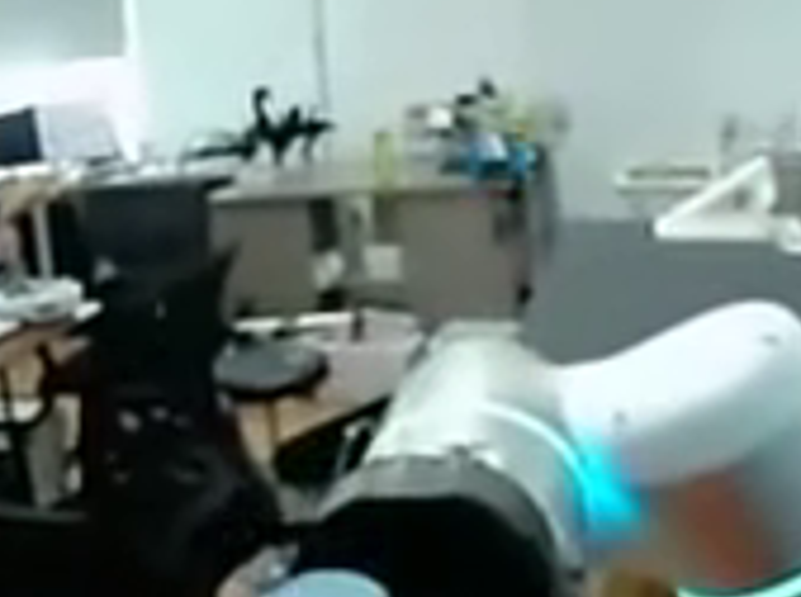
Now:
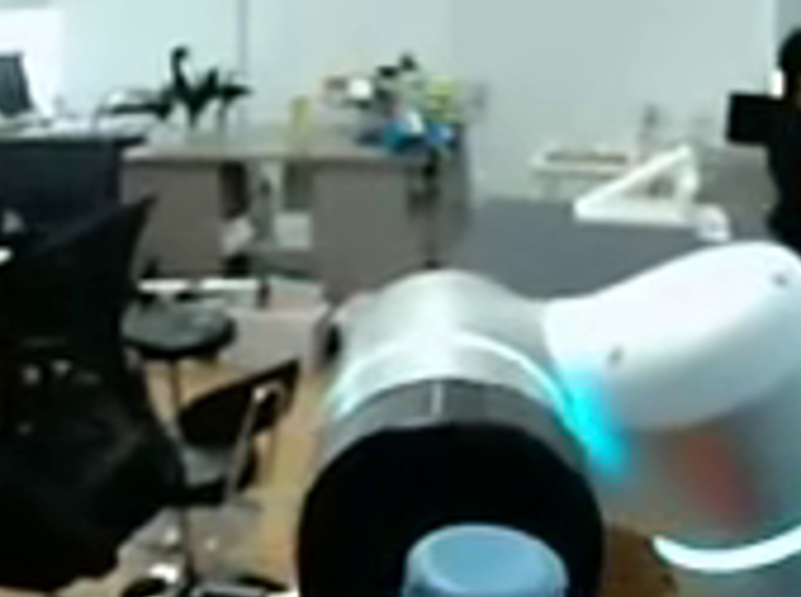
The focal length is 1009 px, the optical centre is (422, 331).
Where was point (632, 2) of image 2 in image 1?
[704, 11]
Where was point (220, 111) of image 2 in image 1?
[304, 147]
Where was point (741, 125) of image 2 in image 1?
out of view
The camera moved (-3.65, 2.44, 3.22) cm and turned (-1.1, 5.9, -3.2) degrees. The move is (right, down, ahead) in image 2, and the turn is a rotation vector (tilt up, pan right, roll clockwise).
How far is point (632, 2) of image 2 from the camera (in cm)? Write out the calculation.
In image 1: (704, 11)
Lens distortion: too large to triangulate
Depth ≈ 461.9 cm
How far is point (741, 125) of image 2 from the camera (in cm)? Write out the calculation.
In image 1: out of view, so can't triangulate
Depth ≈ 444.9 cm
